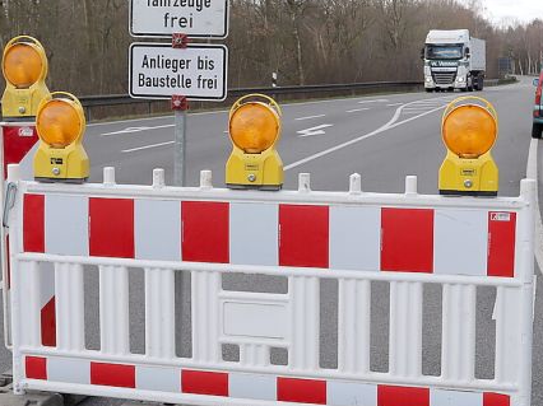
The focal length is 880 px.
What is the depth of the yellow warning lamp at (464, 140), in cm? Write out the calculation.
Edges: (470, 95), (467, 195)
True span ≈ 39.8 cm
Span in pixels = √((470 − 467)² + (195 − 95)²) = 100 px
Depth = focal length × true span / span in pixels = 880 × 39.8 / 100 = 350.2 cm
